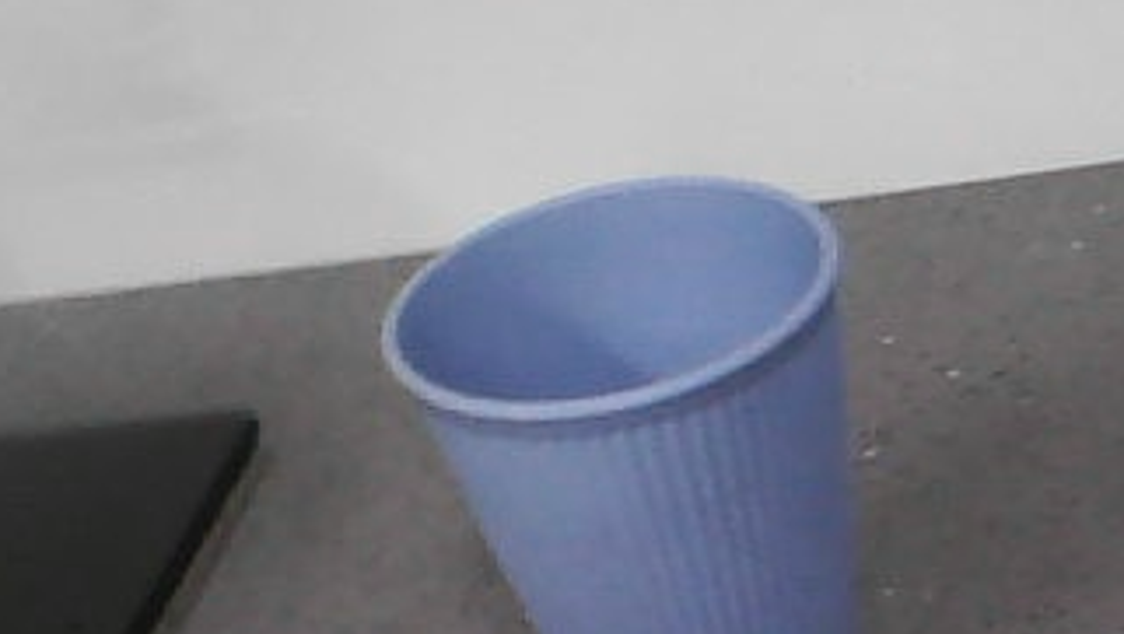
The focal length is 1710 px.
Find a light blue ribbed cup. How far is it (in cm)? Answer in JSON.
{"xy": [618, 359], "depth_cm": 34.6}
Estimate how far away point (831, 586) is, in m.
0.33
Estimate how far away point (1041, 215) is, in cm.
52.2
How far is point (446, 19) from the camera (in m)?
0.54
